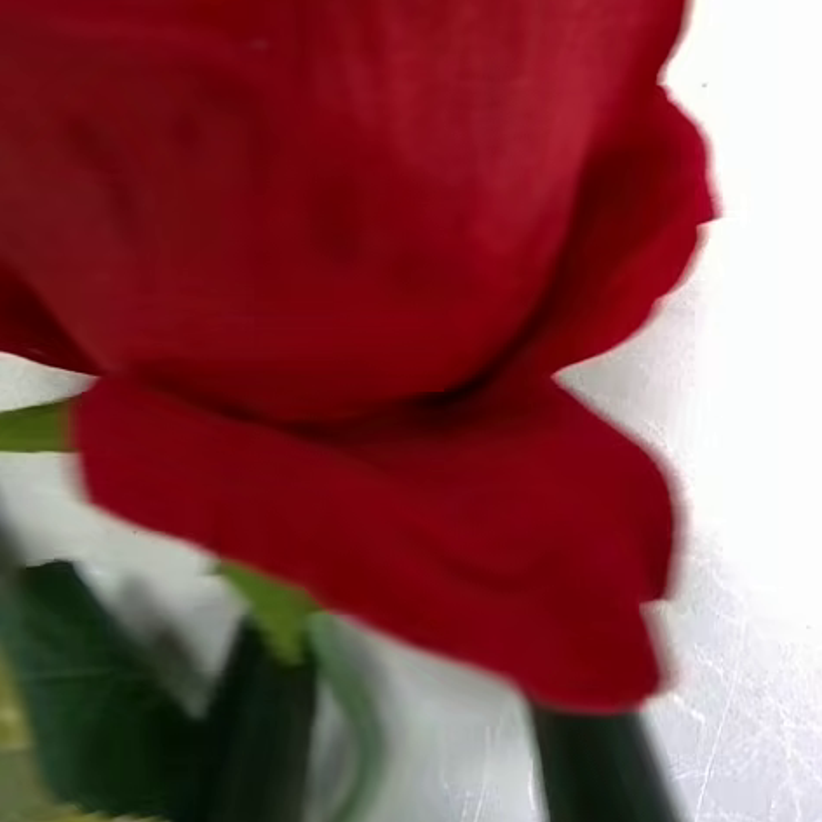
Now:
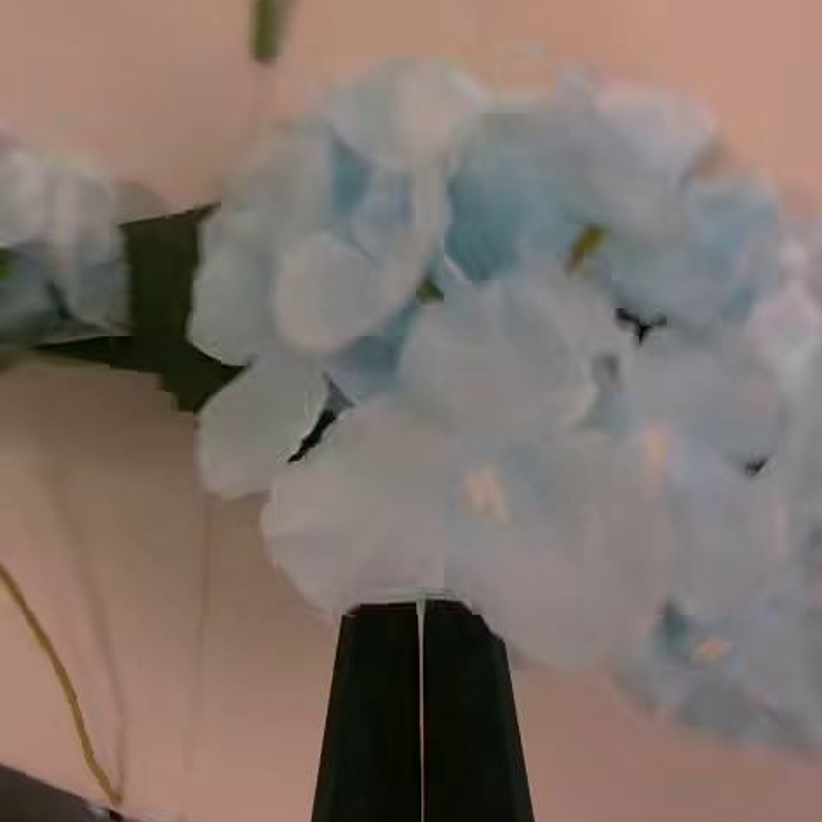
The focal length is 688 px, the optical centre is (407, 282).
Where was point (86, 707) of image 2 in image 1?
out of view
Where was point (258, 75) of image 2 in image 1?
out of view
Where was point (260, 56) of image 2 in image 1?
out of view
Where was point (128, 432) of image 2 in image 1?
out of view
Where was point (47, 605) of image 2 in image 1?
out of view
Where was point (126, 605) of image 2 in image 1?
out of view
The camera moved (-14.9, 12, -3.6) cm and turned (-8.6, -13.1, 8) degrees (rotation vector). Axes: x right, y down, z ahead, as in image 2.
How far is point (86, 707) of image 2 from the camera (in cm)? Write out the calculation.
Match in image 1: out of view, so can't triangulate
Depth ≈ 27.7 cm
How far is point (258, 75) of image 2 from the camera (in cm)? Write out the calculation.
Match in image 1: out of view, so can't triangulate
Depth ≈ 20.4 cm
